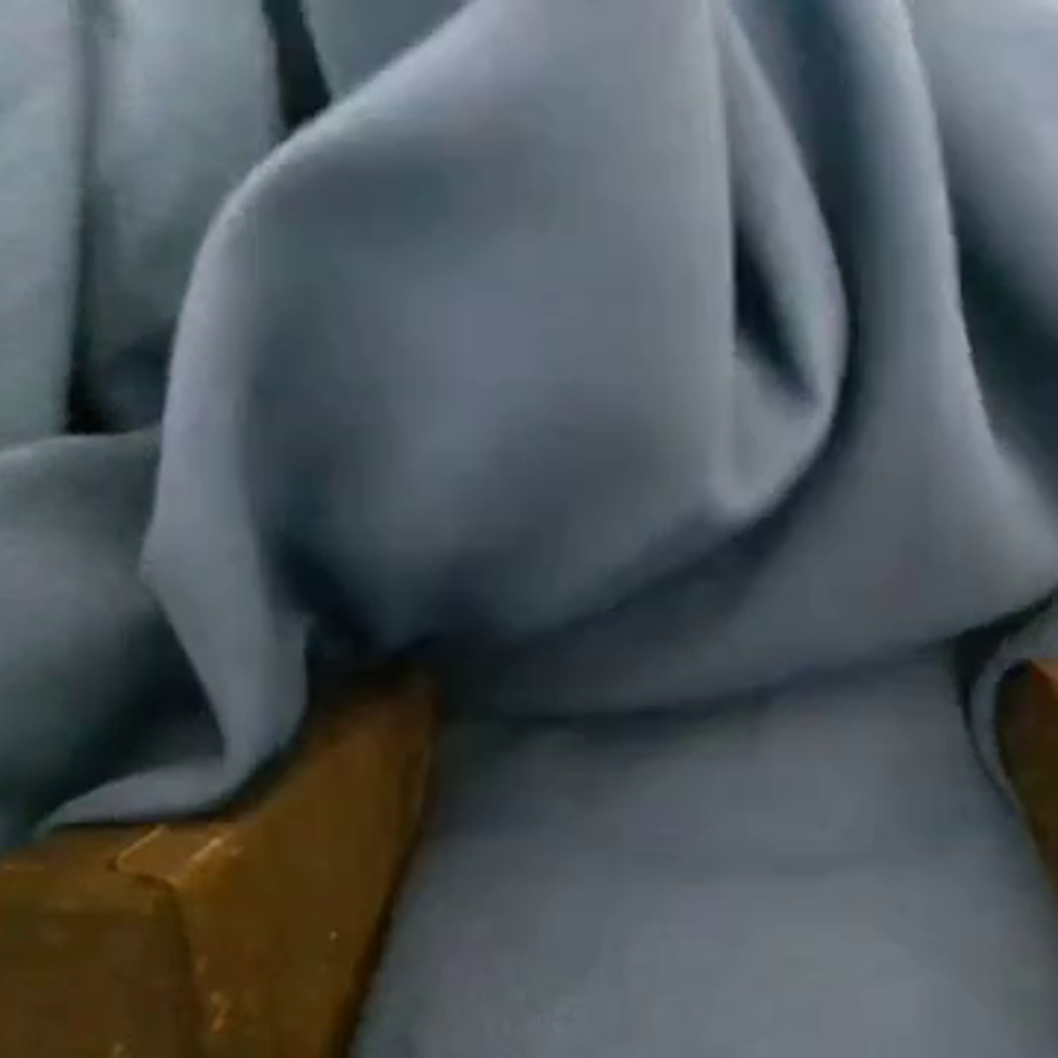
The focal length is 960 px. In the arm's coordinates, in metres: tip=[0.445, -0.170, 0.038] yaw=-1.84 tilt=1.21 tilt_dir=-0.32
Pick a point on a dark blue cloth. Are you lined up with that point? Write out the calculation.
Dark blue cloth: at (692, 615)
Where the gripper would land if lowered straight down: (727, 704)
Error right in the image: about -0.007 m
Error up in the image: about -0.004 m
Image right, in the arm's axes = (cos(yaw), sin(yaw)) = (cos(-1.84), sin(-1.84)) = (-0.266, -0.964)
Image up, in the arm's axes = (-sin(yaw), cos(yaw)) = (0.964, -0.266)
Move = error right * image right + error up * image up = -0.007 * (-0.266, -0.964) + (-0.004) * (0.964, -0.266) = (-0.002, 0.008) m
New position = tip + move = (0.445, -0.170) + (-0.002, 0.008) = (0.443, -0.162) m
Length of the move = sqrt((-0.002)^2 + 0.008^2) = 0.008 m
Lined up (within 0.02 m)? 0.008 < 0.02, so yes
